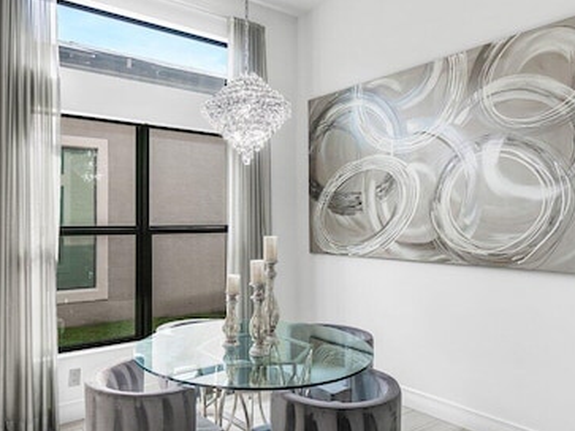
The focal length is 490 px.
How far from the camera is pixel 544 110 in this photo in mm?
3012

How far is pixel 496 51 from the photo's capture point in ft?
10.6

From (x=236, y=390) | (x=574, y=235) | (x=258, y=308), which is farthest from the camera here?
(x=574, y=235)

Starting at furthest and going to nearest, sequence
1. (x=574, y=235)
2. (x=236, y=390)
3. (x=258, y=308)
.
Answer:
(x=574, y=235), (x=258, y=308), (x=236, y=390)

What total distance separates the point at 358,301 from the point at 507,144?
1.69m

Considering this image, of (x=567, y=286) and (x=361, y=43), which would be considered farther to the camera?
(x=361, y=43)

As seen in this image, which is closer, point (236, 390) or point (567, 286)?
point (236, 390)

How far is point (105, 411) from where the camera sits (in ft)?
6.24

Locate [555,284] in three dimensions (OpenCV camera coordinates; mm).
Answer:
(1538, 404, 3038)

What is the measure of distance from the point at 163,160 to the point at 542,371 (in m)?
3.01

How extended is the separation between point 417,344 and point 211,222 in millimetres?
1933

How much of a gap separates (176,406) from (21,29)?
2544mm

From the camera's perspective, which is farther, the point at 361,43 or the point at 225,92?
the point at 361,43

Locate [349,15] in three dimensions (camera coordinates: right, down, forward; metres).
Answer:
(0.50, -1.69, 4.26)

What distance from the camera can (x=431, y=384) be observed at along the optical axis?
3669 millimetres

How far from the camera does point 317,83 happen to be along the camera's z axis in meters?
4.52

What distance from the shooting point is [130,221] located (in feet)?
12.4

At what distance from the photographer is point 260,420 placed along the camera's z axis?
333cm

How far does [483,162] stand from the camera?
3286 mm

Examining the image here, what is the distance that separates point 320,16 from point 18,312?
138 inches

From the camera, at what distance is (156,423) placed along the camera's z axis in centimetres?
191

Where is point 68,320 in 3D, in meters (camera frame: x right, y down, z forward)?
(-1.62, 0.78, 3.44)

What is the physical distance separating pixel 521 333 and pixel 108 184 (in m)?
3.01
